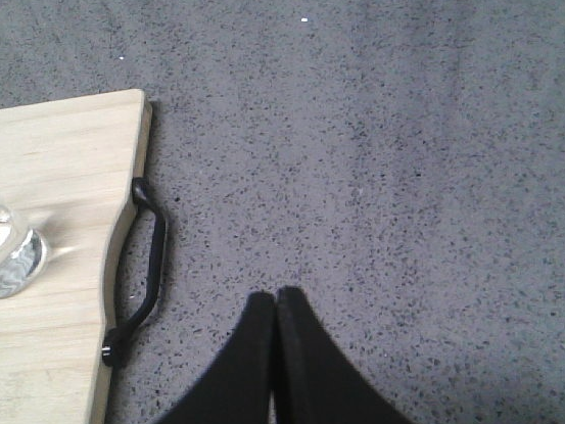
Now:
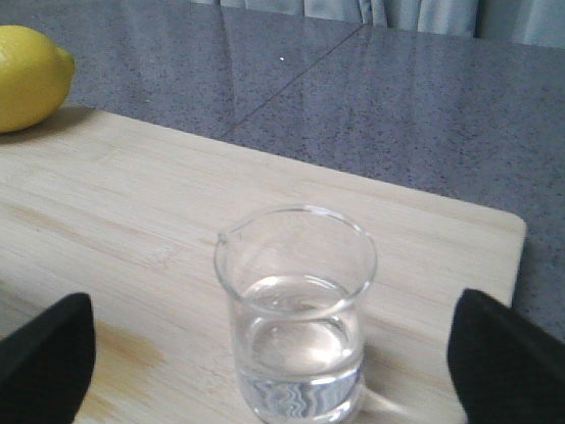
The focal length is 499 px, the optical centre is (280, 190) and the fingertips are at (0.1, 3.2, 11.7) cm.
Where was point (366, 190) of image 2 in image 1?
[32, 115]
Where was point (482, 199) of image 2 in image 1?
[128, 81]
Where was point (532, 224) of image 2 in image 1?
[162, 86]
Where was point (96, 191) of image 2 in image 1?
out of view
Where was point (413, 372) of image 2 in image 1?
[78, 224]
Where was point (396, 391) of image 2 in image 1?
[69, 240]
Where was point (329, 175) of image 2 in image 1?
[1, 115]
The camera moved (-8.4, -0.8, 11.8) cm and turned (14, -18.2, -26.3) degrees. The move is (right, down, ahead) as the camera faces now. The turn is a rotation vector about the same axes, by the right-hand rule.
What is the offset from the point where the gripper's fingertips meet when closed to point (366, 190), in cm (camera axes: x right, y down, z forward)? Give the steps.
Same point in image 1: (32, 115)
Lens distortion: small
Without the rotation = (32, 115) rotated by (-14, 18.2, 26.3) degrees = (232, 178)
Shift in x = 232 - 366 = -134 px
Pixels from centre = 232 - 280 = -48 px
Depth = (focal length · move right - pixels from centre · move ahead) / shift = (499 · (-8.4) - (-48) · 11.8) / (-134) = (-4191.6 - (-566.4)) / (-134) = -3625.2 / (-134) = 27.1 cm
Right of the camera = (x - centre x) · depth / focal length = (366 - 280) · 27.1 / 499 = 4.7 cm
Down from the camera = (y - centre y) · depth / focal length = (190 - 190) · 27.1 / 499 = 0.0 cm
Offset = (right, down, depth) - fingertips = (4.7, 0.0, 27.1) - (0.1, 3.2, 11.7) = (4.6, -3.2, 15.4) cm
Between the fingers? no
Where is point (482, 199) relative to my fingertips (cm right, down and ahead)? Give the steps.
Same point in image 1: (128, 81)
Lens distortion: small
Without the rotation = (128, 81) rotated by (-14, 18.2, 26.3) degrees = (321, 186)
Shift in x = 321 - 482 = -161 px
Pixels from centre = 321 - 280 = 41 px
Depth = (focal length · move right - pixels from centre · move ahead) / shift = (499 · (-8.4) - 41 · 11.8) / (-161) = (-4191.6 - 483.8) / (-161) = -4675.4 / (-161) = 29.0 cm
Right of the camera = (x - centre x) · depth / focal length = (482 - 280) · 29.0 / 499 = 11.7 cm
Down from the camera = (y - centre y) · depth / focal length = (199 - 190) · 29.0 / 499 = 0.5 cm
Offset = (right, down, depth) - fingertips = (11.7, 0.5, 29.0) - (0.1, 3.2, 11.7) = (11.6, -2.7, 17.3) cm
Between the fingers? no
